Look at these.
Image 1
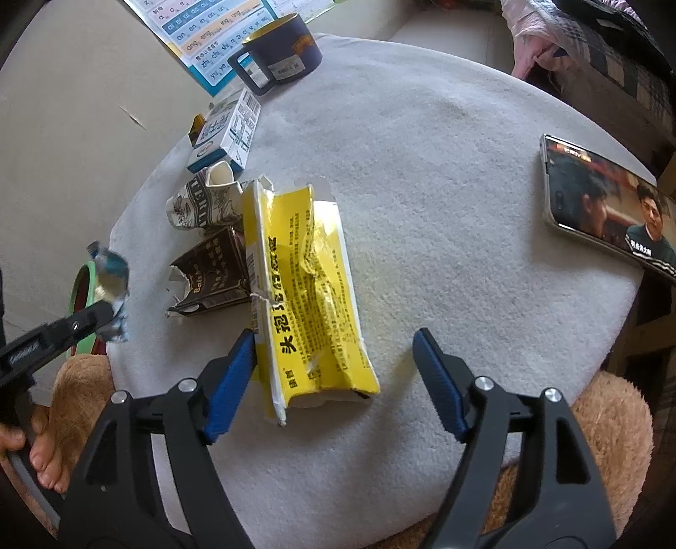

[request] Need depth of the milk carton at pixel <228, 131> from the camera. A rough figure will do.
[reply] It's about 8 inches away.
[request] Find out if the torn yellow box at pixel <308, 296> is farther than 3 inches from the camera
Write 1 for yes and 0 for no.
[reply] 1
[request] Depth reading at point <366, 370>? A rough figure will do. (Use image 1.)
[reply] 4 inches from the camera.
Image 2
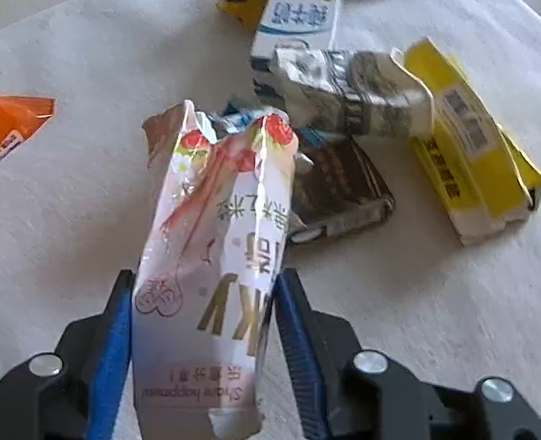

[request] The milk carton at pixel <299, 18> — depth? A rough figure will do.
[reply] It's roughly 11 inches from the lens.
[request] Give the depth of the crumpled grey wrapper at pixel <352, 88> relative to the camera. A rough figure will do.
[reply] Close to 9 inches.
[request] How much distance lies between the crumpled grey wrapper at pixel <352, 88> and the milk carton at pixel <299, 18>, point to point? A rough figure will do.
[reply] Somewhere around 3 inches.
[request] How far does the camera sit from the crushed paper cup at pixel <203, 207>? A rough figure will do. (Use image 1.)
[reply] Its depth is about 7 inches.
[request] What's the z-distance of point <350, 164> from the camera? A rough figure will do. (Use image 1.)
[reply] Maybe 7 inches.
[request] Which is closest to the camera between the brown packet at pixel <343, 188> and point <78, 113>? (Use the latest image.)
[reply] Should be the brown packet at pixel <343, 188>.
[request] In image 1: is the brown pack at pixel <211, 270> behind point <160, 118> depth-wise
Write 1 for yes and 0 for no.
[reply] 0
